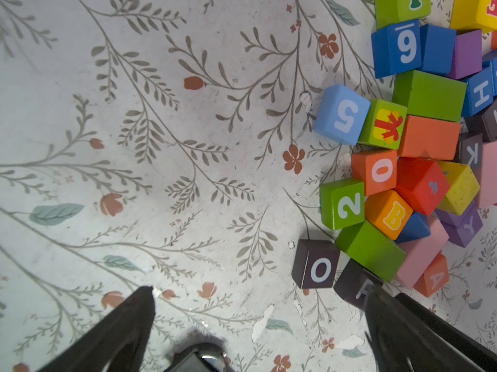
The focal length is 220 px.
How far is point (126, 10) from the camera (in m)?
0.111
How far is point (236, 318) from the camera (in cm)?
16.4
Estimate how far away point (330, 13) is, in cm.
14.8
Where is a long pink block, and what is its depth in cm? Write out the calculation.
Pixel: (422, 250)
Edge pixels: (395, 278), (439, 220)
Size in pixels = √((439 − 395)² + (278 − 220)²) = 73 px
Physical size ≈ 6.2 cm
Depth = focal length × physical size ÷ size in pixels = 220 × 6.2 ÷ 73 = 18.7 cm
